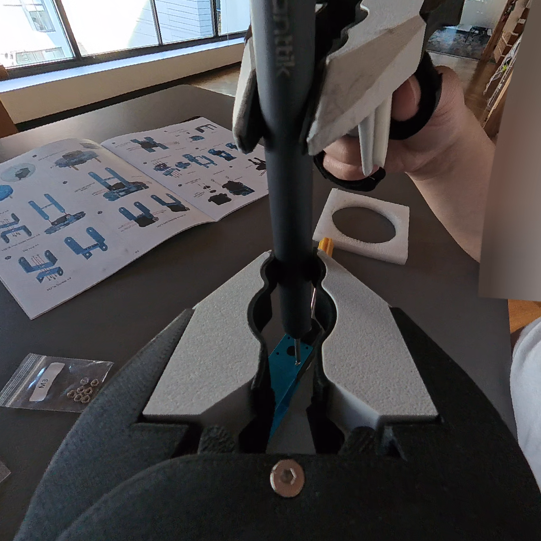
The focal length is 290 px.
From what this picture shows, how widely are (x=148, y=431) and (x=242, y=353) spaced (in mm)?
27

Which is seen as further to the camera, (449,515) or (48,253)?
(48,253)

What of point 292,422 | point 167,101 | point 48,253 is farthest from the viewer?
point 167,101

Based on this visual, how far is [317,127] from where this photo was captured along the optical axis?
0.262 feet

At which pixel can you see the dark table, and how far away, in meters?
(140, 336), 0.260 meters

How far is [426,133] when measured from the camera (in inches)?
7.14

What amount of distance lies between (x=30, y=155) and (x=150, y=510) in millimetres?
541

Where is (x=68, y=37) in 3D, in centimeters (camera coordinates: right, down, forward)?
(-196.7, -229.8, 311.6)

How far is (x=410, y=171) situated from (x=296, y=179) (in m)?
0.160

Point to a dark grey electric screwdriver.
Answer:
[282, 159]

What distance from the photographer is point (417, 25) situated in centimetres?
9.3

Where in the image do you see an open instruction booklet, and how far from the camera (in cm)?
(77, 211), 36.6 cm

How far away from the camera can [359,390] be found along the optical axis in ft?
0.216

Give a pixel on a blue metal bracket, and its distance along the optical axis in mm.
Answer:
(287, 380), 188 mm

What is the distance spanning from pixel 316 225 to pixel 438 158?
185mm

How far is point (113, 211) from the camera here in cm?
36.4

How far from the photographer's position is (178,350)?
3.25 inches

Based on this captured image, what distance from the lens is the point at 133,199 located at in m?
0.380

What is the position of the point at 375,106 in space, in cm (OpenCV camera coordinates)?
(3.5, -5.3, 9.2)

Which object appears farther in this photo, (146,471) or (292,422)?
(292,422)

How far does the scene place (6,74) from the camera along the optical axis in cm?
100.7
